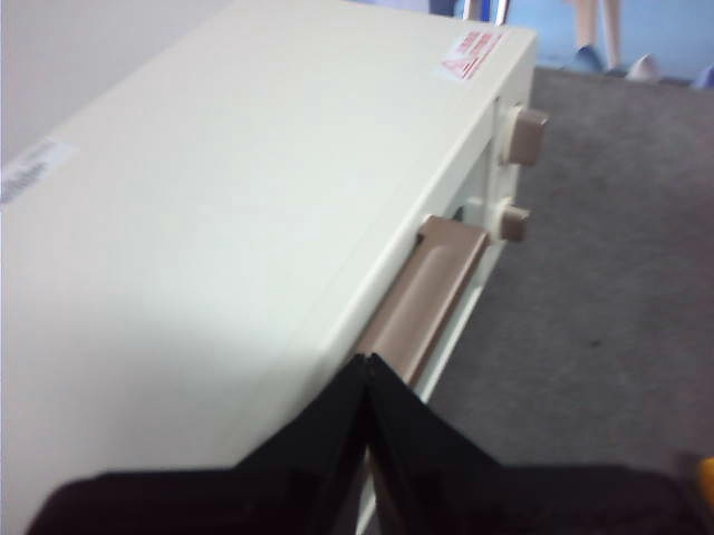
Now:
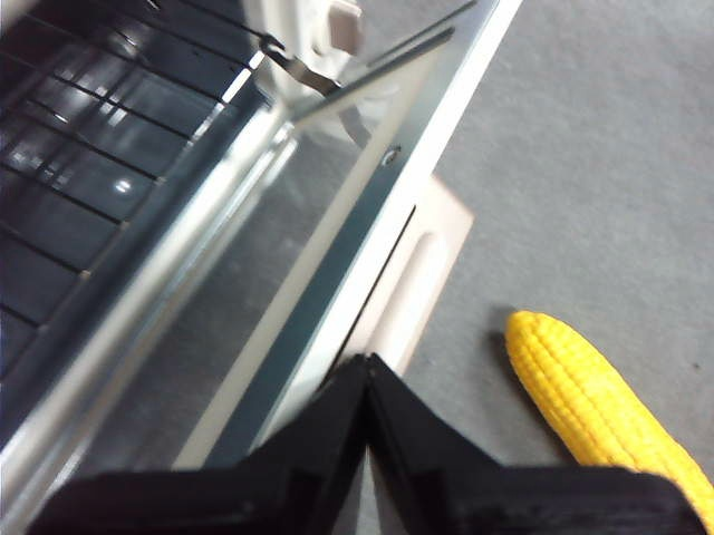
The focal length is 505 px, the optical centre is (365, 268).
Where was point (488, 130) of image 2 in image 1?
[626, 293]
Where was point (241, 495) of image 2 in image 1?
on the gripper
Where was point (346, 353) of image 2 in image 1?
moved
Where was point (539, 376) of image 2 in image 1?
out of view
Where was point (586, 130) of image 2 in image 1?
out of view
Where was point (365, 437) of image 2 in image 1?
on the gripper
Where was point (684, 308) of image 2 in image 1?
out of view
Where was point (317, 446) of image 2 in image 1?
on the gripper
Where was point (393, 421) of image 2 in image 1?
on the gripper
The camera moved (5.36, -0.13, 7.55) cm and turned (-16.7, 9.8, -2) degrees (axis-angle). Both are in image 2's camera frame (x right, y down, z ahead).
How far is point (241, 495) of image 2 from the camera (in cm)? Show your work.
Same point in image 1: it moves with the camera, so can't triangulate
Depth ≈ 5.4 cm
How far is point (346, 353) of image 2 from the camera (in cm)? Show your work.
Same point in image 1: it moved, so can't triangulate
Depth ≈ 12.6 cm
